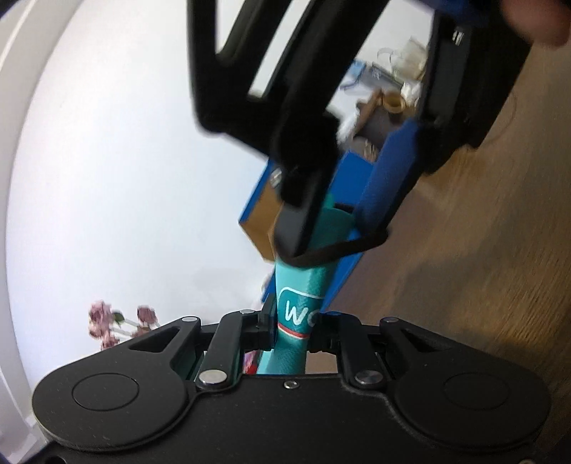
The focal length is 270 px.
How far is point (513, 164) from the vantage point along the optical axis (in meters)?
0.179

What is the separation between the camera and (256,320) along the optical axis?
10.6 centimetres

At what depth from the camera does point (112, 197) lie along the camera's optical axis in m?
0.933

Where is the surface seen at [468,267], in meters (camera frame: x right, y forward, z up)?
(0.153, 0.190, -0.031)

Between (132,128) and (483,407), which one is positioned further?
(132,128)

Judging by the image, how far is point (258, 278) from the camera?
92.3cm

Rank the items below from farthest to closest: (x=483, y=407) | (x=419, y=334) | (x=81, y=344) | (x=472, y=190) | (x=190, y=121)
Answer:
1. (x=81, y=344)
2. (x=190, y=121)
3. (x=472, y=190)
4. (x=419, y=334)
5. (x=483, y=407)

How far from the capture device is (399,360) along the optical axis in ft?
0.221

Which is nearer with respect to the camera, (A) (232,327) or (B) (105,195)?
(A) (232,327)

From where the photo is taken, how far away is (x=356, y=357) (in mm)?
67

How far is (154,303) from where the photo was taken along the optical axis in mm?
1020

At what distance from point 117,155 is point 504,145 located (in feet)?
3.901

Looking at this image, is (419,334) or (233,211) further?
(233,211)

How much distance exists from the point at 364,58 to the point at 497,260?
0.836 meters

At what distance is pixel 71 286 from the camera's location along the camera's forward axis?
1.100m

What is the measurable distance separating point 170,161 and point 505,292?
0.992 meters

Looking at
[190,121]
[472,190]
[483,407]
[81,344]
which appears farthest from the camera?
[81,344]

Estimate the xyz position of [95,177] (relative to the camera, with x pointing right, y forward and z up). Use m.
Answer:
(-0.875, 0.920, 0.242)

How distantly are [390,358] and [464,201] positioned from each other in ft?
0.762

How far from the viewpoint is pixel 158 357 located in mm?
62

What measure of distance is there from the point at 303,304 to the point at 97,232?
1.261 metres

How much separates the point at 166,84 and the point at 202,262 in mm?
698

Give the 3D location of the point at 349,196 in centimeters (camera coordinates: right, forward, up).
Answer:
(9.6, 43.5, 6.0)
